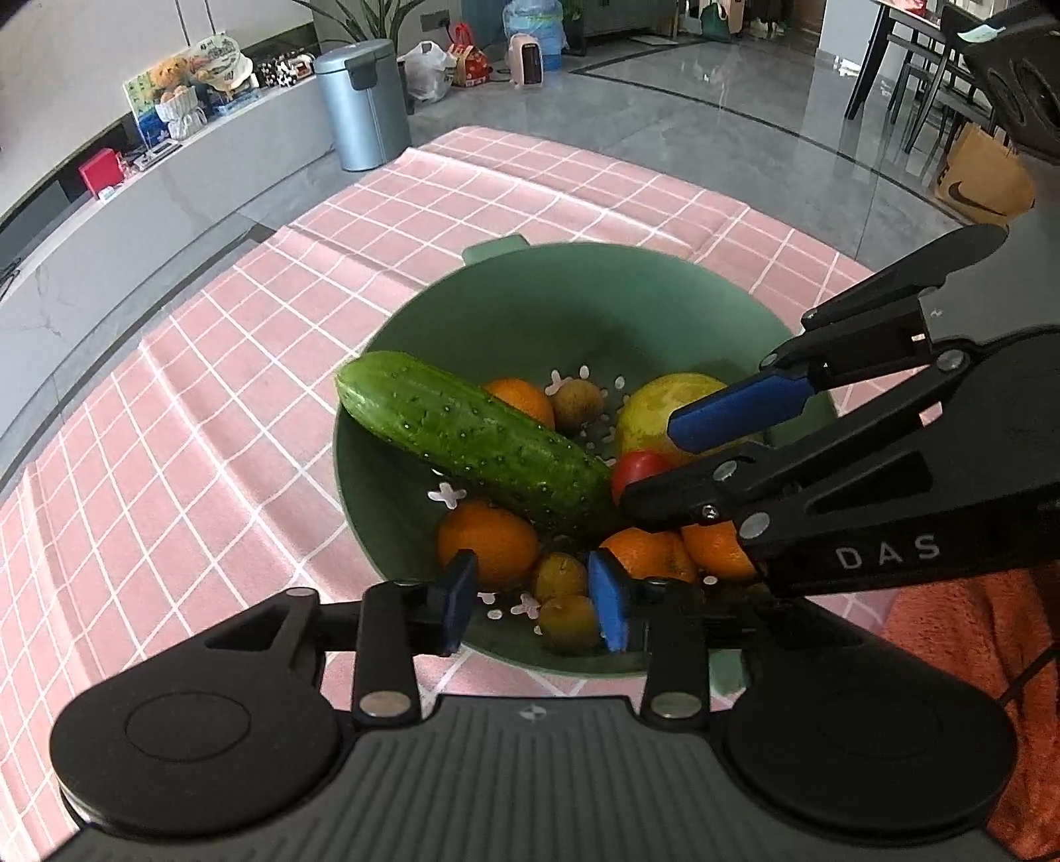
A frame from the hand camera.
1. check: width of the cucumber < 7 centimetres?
Yep.
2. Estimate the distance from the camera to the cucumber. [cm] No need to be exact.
17
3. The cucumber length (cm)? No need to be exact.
12
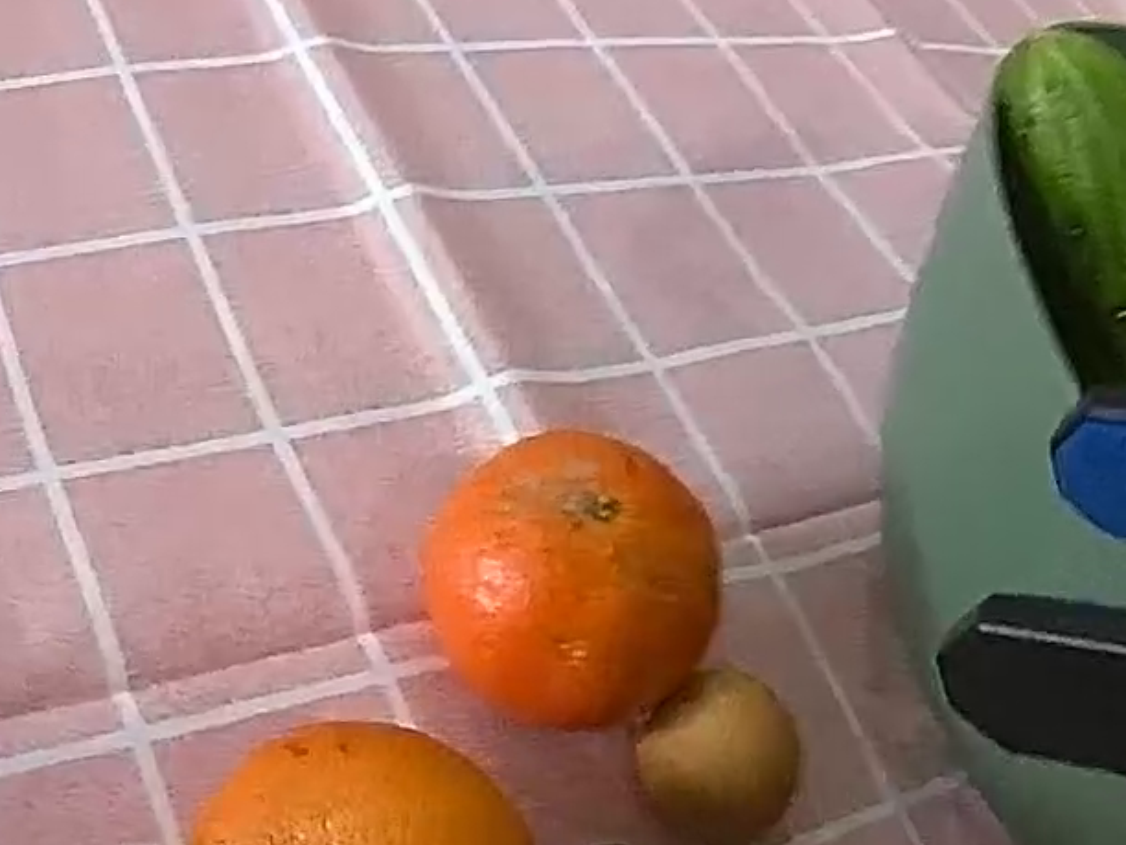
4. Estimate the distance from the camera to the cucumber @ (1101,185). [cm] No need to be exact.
19
